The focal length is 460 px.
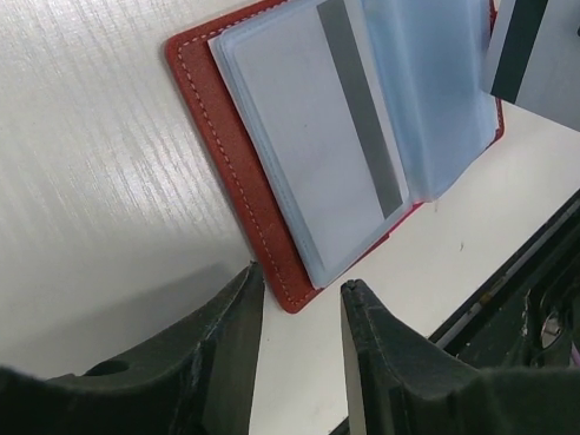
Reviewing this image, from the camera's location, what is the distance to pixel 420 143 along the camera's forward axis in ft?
0.632

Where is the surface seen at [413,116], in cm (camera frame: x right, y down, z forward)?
(5.1, -4.1, 18.7)

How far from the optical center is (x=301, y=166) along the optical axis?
16.0 centimetres

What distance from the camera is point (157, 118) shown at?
134mm

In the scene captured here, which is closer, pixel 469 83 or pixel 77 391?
pixel 77 391

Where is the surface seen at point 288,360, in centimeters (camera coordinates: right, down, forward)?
(-0.1, 5.7, 18.3)

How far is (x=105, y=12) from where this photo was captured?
0.122 m

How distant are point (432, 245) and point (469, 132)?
5.7 cm

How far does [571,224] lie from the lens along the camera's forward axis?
0.337m

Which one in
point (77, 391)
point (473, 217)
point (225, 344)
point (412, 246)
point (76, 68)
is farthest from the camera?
point (473, 217)

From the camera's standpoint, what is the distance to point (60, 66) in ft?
0.387

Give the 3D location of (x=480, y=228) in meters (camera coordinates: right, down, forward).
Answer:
(0.107, 0.006, 0.251)

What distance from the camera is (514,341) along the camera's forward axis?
30.6 cm

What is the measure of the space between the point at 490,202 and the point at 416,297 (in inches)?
2.93

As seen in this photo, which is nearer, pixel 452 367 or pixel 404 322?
pixel 452 367

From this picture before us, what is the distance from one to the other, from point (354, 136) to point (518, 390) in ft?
0.479

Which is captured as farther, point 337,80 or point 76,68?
point 337,80

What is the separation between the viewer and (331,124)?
0.163 metres

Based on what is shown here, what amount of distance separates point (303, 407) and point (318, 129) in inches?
4.56

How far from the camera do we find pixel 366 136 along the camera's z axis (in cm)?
17.4

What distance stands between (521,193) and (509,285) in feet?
0.221

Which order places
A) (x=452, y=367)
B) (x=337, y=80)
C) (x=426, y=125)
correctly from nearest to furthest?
(x=452, y=367)
(x=337, y=80)
(x=426, y=125)
